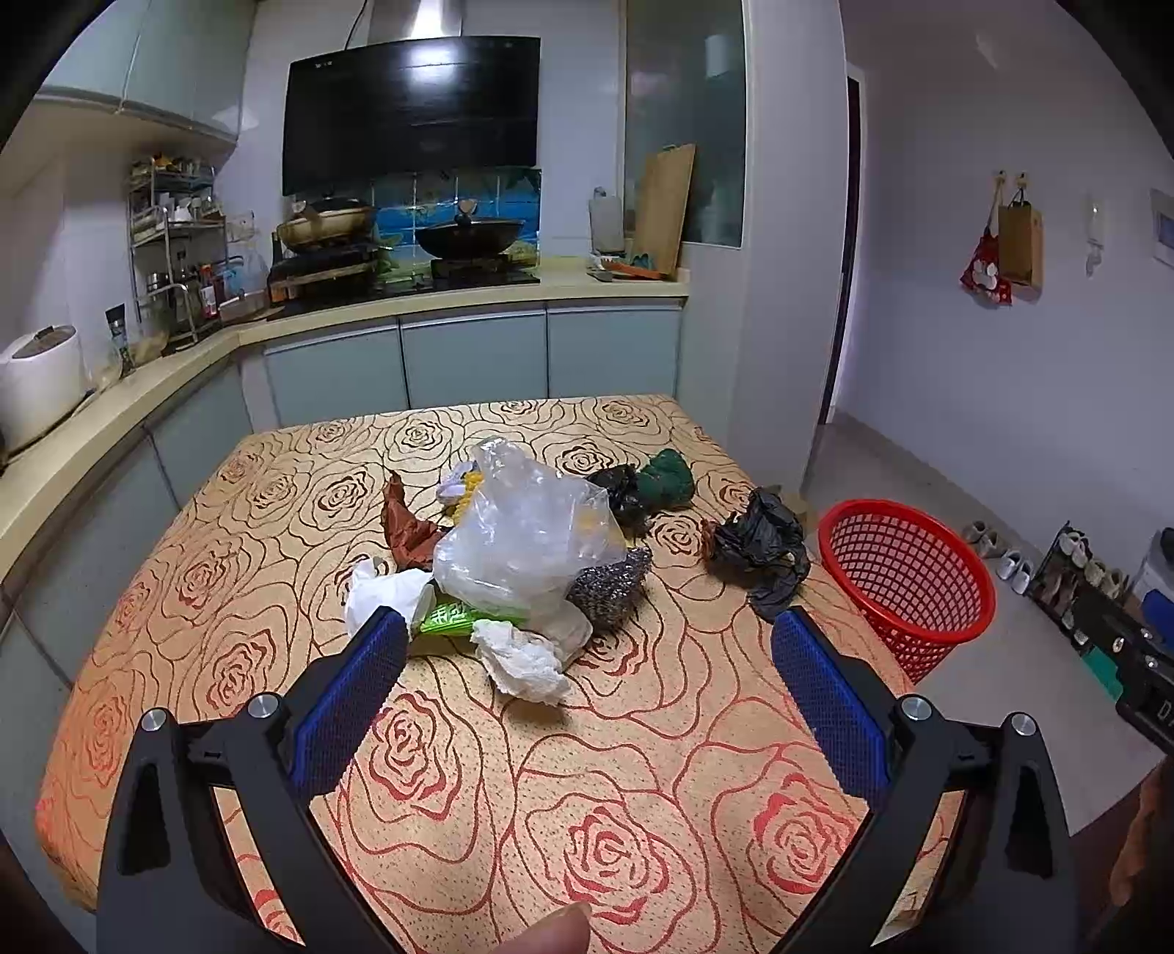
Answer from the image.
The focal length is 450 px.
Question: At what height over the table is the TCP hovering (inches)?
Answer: approximately 5.3 inches

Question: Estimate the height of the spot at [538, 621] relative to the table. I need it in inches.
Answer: approximately 1.4 inches

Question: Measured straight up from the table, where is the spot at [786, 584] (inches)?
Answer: approximately 0.6 inches

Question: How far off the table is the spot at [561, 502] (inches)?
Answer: approximately 4.3 inches

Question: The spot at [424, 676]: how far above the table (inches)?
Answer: approximately 0.0 inches

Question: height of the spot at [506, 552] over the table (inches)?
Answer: approximately 3.4 inches

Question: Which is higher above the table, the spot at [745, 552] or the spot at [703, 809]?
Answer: the spot at [745, 552]

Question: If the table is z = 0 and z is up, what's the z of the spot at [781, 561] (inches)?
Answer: approximately 0.9 inches

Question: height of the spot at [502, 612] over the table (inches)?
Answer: approximately 1.8 inches

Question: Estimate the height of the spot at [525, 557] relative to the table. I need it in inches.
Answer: approximately 3.4 inches

